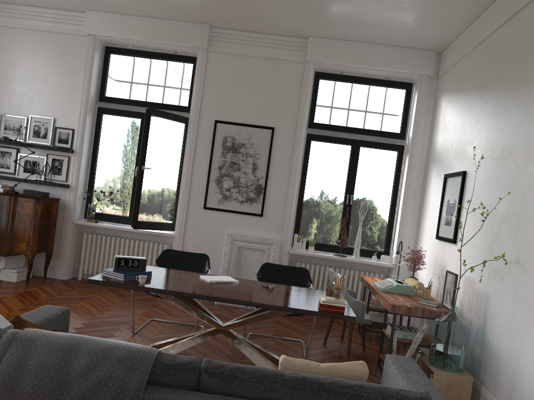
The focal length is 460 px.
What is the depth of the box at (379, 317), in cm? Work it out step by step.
Edges: (368, 314), (391, 318)
Physical span ≈ 30.4 cm
Apparent span = √((391 − 368)² + (318 − 314)²) = 23 px
Distance = focal length × physical span / apparent span = 460 × 30.4 / 23 = 608.0 cm
